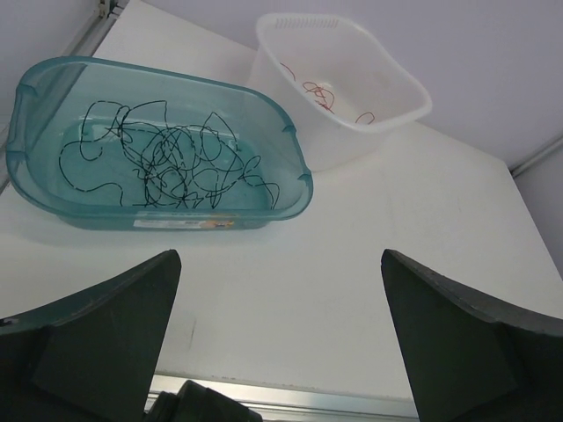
Input: How far into the scene is the translucent teal plastic tub located at (x=302, y=174), counting from the camera? Give it in cm. Leave out the unit. Write 'N/A' for anything that's not in the picture.
Output: 51.9
Input: depth of the point at (x=425, y=108)
Give it in cm. Leave out the unit.
Output: 65.0
Input: Tell me whether the point at (x=202, y=14) is closer to the camera than the point at (x=43, y=152).
Output: No
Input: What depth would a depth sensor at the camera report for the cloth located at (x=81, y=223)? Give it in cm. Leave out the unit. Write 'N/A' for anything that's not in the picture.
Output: N/A
